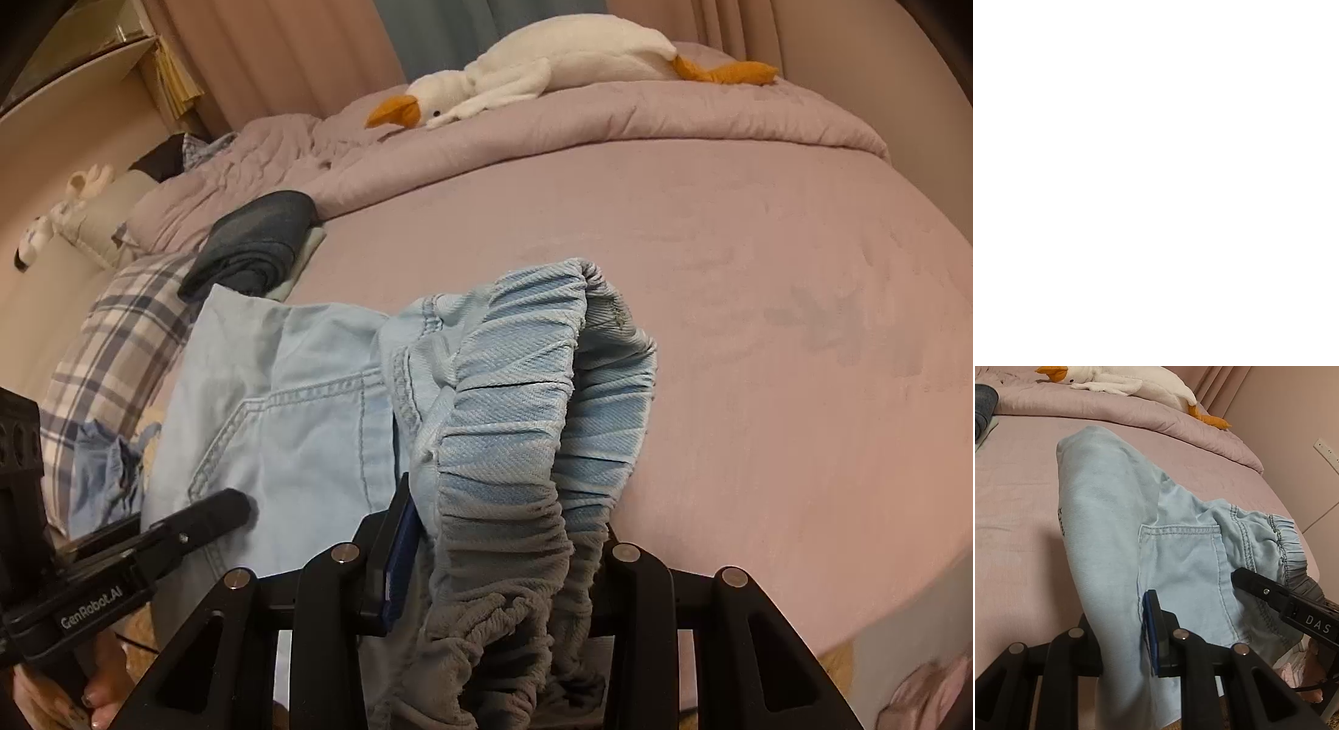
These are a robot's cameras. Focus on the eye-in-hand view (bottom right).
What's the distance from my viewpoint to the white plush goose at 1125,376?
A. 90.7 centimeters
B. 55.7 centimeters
B. 55.7 centimeters
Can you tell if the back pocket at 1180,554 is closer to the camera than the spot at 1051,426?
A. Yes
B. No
A. Yes
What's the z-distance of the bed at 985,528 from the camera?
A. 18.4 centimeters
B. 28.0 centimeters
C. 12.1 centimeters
A. 18.4 centimeters
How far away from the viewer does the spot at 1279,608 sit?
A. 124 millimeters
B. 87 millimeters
A. 124 millimeters
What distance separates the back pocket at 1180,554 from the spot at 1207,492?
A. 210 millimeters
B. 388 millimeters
B. 388 millimeters
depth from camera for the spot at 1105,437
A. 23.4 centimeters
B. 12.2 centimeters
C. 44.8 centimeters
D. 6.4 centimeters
B. 12.2 centimeters
